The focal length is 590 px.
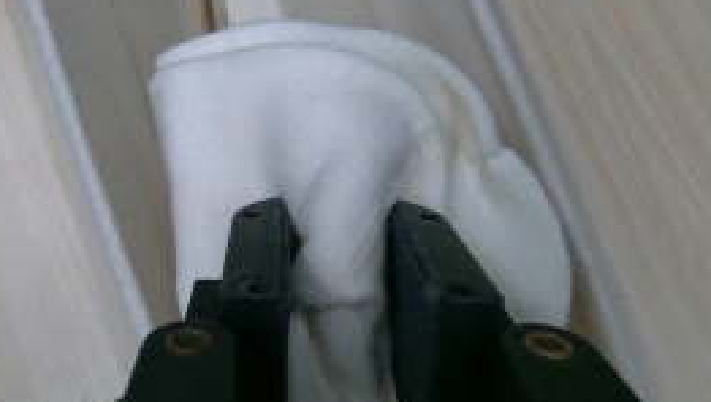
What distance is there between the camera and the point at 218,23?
23.1 cm

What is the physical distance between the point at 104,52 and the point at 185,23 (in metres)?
0.036

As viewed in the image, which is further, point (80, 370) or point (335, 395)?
point (80, 370)

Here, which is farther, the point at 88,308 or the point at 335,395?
the point at 88,308

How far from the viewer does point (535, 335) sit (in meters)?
0.073

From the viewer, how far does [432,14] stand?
24.6 cm

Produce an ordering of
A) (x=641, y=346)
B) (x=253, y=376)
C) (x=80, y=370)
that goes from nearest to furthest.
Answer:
(x=253, y=376) → (x=80, y=370) → (x=641, y=346)

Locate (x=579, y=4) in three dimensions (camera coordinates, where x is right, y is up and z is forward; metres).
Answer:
(0.089, 0.080, 0.253)

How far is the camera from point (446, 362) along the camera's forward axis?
0.246 ft

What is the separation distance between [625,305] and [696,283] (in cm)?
2.8

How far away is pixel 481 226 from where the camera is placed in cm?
10.2

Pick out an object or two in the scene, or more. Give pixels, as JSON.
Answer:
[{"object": "white cloth", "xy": [354, 150]}]

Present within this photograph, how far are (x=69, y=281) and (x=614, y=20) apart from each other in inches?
9.55

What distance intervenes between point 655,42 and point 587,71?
3.0 cm

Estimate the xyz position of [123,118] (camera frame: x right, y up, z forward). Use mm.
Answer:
(-94, 33, 228)

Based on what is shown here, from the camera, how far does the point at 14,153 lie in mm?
225

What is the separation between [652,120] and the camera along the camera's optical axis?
0.249m

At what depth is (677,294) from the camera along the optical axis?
242mm
